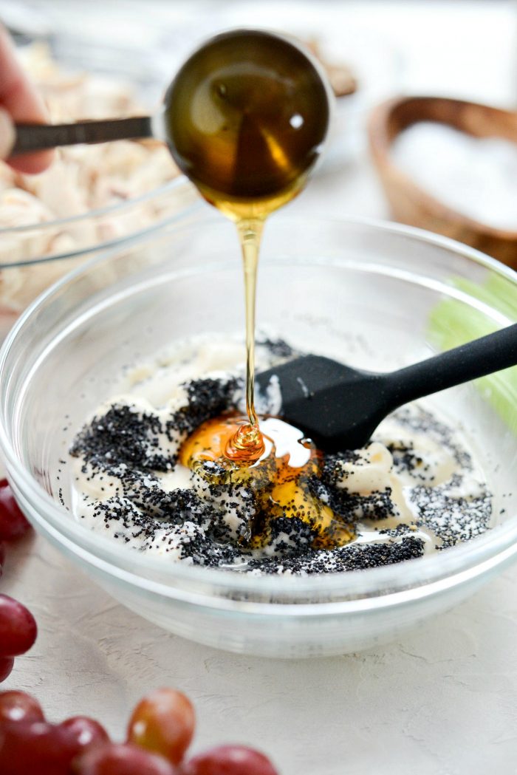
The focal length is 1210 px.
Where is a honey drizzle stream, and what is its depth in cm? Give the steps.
Pixel: (251, 431)
Edges: (247, 459), (251, 220)
Size in pixels = sqrt((251 - 247)^2 + (459 - 220)^2) = 239 px
Actual size: about 7.7 cm
Distance from the camera = focal length * actual size / size in pixels = 1210 * 7.7 / 239 = 39.0 cm
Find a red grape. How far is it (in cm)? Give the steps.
Pixel: (162, 724)
Edges: (159, 689), (166, 758)
Size in pixels = sqrt((166 - 159)^2 + (758 - 689)^2) = 69 px
Actual size: about 1.8 cm
Distance from the camera = focal length * actual size / size in pixels = 1210 * 1.8 / 69 = 31.6 cm
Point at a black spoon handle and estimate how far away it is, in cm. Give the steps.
Pixel: (79, 132)
Edges: (15, 140), (151, 125)
Size in pixels = sqrt((151 - 15)^2 + (140 - 125)^2) = 137 px
Actual size: about 4.4 cm
Distance from the camera = focal length * actual size / size in pixels = 1210 * 4.4 / 137 = 38.9 cm
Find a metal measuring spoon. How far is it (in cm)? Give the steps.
Pixel: (224, 115)
Edges: (13, 148), (329, 101)
Size in pixels = sqrt((329 - 13)^2 + (148 - 101)^2) = 319 px
Actual size: about 9.9 cm
Distance from the camera = focal length * actual size / size in pixels = 1210 * 9.9 / 319 = 37.6 cm
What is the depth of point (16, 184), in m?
0.48
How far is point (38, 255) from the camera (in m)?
0.45
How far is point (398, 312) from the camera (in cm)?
47.3
